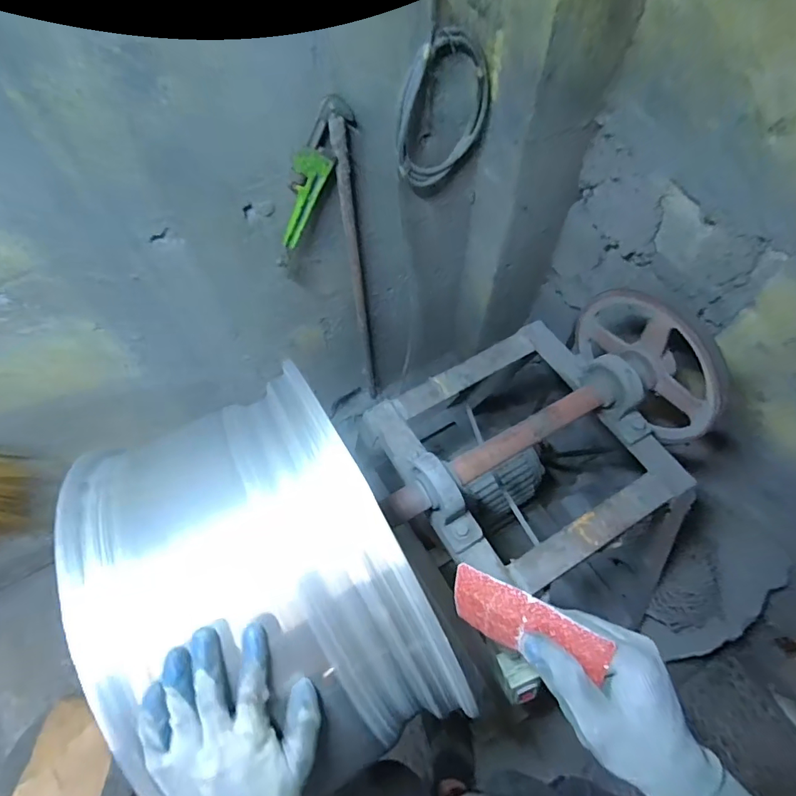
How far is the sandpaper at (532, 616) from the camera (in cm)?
33.5
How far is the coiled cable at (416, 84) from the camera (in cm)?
74.7
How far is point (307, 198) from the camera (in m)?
0.73
